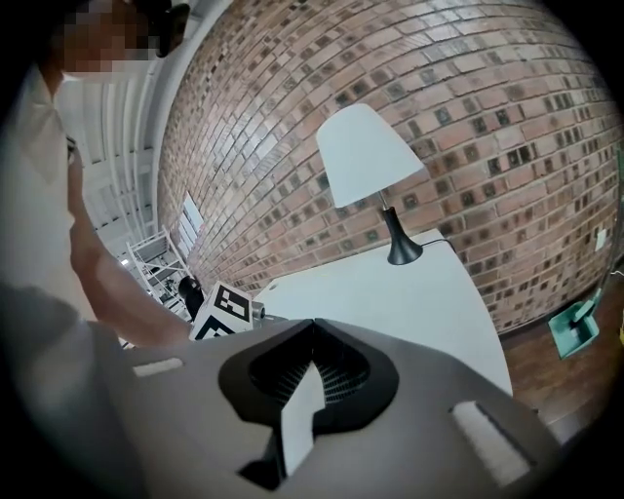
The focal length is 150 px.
Checking: how far is point [342, 321] from my camera right now?
Options: 11 inches | 18 inches

11 inches

Point [441, 328] and point [187, 165]: which one is nearer to the camera?
Options: point [441, 328] | point [187, 165]

point [441, 328]

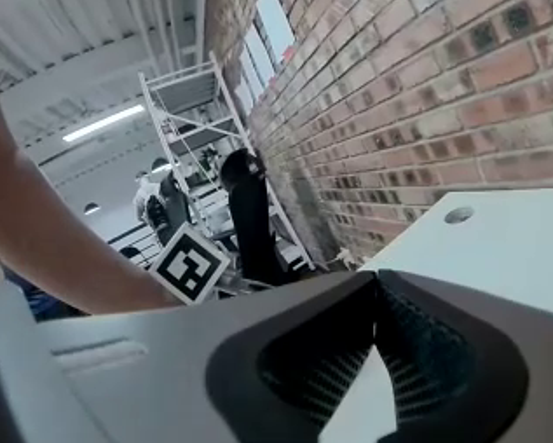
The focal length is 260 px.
Checking: how far is point [232, 32] from my camera right now?
Options: 88 inches | 54 inches

54 inches

Point [440, 245] and point [389, 114]: which one is nearer to the camera?
Options: point [389, 114] | point [440, 245]

point [440, 245]

